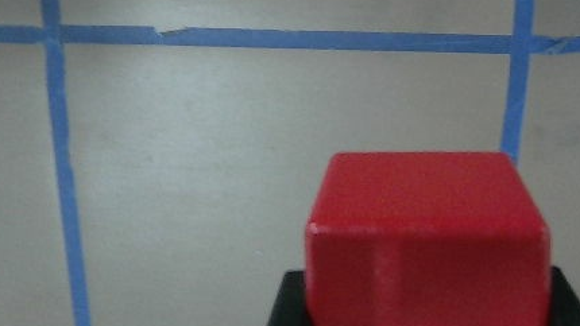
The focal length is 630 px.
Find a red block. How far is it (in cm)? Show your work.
Pixel: (429, 244)
Endpoints: (306, 276), (549, 276)
Span in the image = 549 - 306 = 243 px
Physical span ~ 5.1 cm
Distance from the camera = focal length * physical span / span in the image = 630 * 5.1 / 243 = 13.2 cm
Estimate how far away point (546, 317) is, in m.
0.133
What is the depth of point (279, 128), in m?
0.342
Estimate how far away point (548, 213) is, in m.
0.350
